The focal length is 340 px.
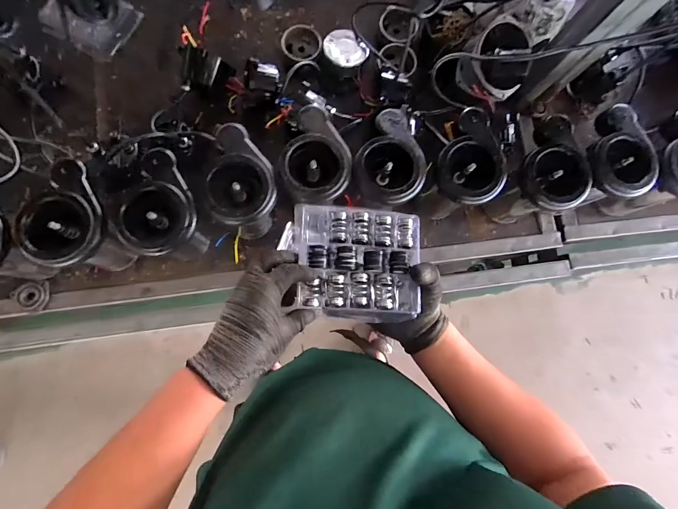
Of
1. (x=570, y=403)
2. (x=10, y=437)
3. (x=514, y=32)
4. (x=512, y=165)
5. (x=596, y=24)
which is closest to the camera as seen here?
(x=596, y=24)

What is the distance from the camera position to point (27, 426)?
4.364 ft

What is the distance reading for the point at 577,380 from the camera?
59.06 inches

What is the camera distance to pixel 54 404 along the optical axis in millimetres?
1400

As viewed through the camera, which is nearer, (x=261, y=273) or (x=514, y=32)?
(x=261, y=273)

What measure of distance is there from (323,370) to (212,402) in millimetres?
149

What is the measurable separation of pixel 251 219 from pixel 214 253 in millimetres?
211

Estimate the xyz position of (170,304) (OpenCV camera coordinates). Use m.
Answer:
(-0.353, 0.104, 0.708)

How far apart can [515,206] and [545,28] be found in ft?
1.216

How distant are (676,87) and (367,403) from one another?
111.8 cm

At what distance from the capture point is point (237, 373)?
1.092 feet

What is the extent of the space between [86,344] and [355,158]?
5.026 feet

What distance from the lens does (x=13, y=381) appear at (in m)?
1.296

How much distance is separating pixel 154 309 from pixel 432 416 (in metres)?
0.588

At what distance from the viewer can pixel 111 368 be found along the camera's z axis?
60.44 inches

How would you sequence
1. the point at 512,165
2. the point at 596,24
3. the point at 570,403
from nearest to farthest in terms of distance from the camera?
the point at 596,24 → the point at 512,165 → the point at 570,403

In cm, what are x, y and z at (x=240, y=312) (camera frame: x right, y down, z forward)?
(-10.1, 5.9, 34.8)

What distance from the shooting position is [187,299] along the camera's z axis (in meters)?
0.720

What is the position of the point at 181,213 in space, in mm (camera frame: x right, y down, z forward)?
(-251, -65, 541)

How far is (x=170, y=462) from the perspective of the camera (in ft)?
1.017

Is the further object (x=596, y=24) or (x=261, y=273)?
(x=596, y=24)

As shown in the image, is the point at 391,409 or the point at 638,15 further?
the point at 638,15

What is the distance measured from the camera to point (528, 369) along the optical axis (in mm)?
1536
